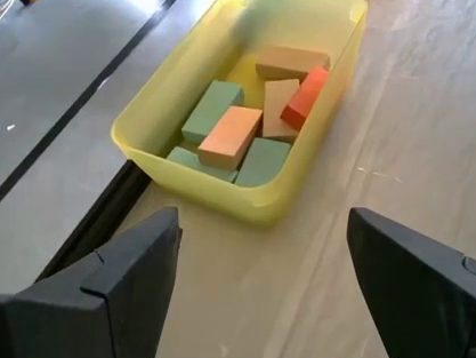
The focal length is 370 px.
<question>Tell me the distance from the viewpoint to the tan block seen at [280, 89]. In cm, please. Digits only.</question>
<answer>30.7</answer>
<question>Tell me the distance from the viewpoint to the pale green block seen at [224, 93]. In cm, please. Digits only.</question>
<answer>32.2</answer>
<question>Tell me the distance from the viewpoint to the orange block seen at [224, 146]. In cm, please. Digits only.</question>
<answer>27.1</answer>
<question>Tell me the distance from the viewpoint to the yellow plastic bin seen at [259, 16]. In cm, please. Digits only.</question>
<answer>33.0</answer>
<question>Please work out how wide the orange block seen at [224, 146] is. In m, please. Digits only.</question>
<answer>0.032</answer>
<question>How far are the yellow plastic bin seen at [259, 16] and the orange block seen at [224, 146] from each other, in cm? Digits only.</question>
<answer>13.7</answer>
